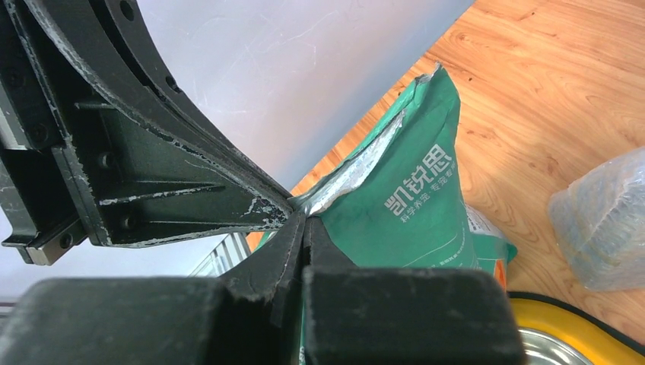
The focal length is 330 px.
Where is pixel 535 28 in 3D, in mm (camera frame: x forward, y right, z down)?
(475, 319, -224)

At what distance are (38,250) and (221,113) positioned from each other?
42.6 cm

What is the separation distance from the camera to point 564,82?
0.43 meters

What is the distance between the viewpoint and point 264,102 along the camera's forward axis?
54.6cm

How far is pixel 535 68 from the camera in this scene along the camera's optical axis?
1.490 feet

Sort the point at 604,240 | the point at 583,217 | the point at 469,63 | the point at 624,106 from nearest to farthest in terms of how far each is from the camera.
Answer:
the point at 604,240
the point at 583,217
the point at 624,106
the point at 469,63

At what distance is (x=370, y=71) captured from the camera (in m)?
0.60

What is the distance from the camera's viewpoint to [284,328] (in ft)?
0.21

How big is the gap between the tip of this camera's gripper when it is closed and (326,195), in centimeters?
1.9

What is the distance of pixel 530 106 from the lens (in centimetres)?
44.2

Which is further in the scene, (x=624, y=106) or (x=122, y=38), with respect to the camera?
(x=624, y=106)

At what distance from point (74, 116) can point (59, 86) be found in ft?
0.04

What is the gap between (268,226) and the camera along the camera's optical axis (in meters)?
0.15

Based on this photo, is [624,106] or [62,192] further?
[624,106]

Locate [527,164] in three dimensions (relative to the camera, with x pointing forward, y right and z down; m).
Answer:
(0.418, 0.269, -0.021)

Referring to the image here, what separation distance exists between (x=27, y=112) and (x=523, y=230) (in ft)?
1.51

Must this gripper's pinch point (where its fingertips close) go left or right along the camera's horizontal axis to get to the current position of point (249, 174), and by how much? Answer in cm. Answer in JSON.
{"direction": "left", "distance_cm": 2.5}

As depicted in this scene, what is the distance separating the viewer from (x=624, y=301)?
324mm

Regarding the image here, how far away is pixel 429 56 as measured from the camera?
56.9cm

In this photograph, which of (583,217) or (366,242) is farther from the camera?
(583,217)

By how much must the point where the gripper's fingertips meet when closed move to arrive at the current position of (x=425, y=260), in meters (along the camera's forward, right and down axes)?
(0.026, 0.063, 0.025)

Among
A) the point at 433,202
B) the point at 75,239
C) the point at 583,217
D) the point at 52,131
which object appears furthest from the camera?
the point at 583,217

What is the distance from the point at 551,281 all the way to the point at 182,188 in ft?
1.33

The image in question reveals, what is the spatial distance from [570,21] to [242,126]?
0.51 m

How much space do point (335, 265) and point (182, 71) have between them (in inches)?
17.82

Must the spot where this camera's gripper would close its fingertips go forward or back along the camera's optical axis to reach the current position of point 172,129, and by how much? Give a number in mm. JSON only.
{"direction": "back", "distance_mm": 24}

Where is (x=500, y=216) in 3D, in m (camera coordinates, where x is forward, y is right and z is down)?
(0.416, 0.233, 0.046)
